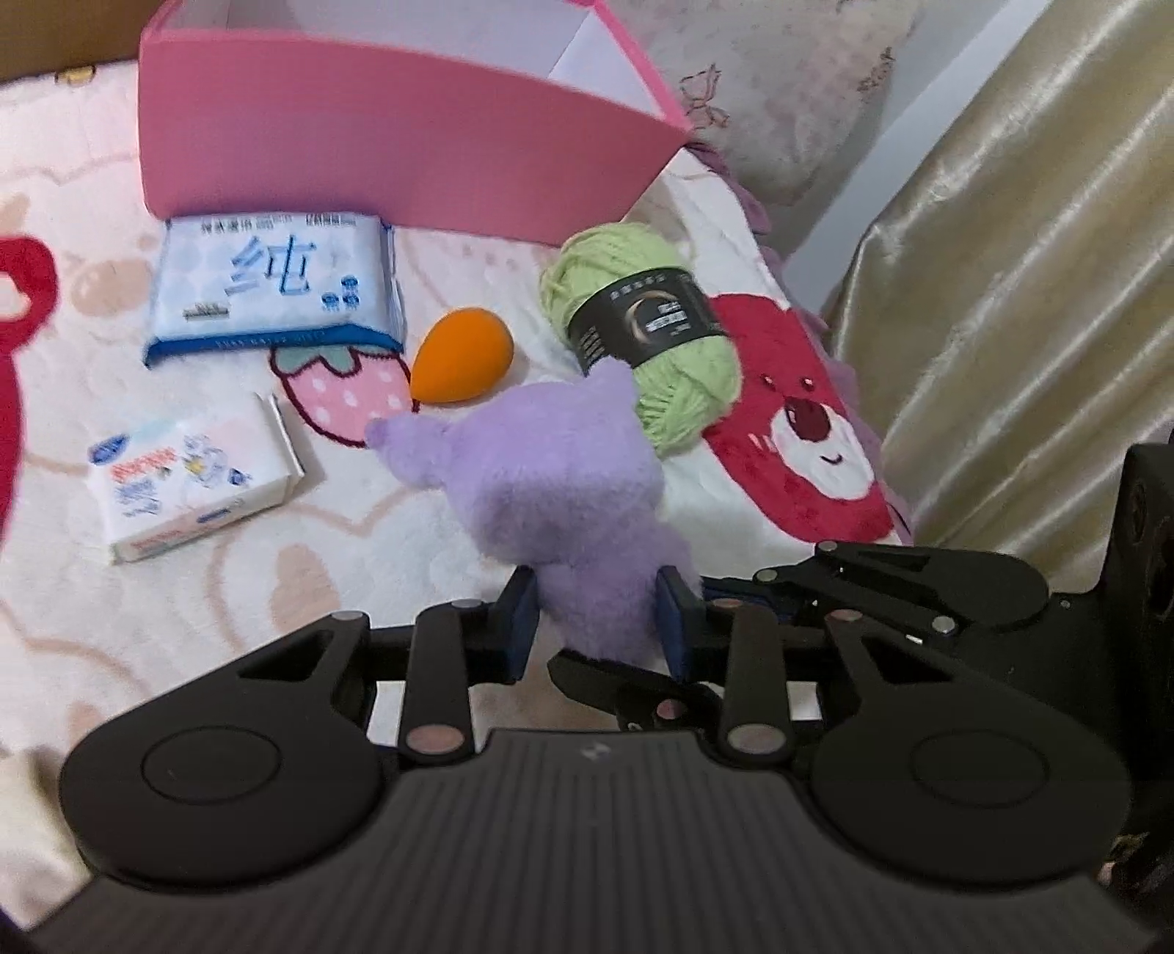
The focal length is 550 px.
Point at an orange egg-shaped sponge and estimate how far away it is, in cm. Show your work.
Pixel: (462, 356)
Endpoints: (414, 357), (513, 357)
Apparent span = 513 - 414 = 99 px
Physical span ~ 4.4 cm
Distance = focal length * physical span / apparent span = 550 * 4.4 / 99 = 24.4 cm
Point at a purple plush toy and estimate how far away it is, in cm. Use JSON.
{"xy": [557, 477], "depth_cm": 15.0}
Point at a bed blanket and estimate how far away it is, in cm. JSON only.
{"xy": [220, 587], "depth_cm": 16.3}
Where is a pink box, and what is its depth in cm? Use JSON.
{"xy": [381, 140], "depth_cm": 21.5}
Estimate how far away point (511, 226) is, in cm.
30.2
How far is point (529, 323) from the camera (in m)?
0.291
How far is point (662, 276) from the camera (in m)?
0.253
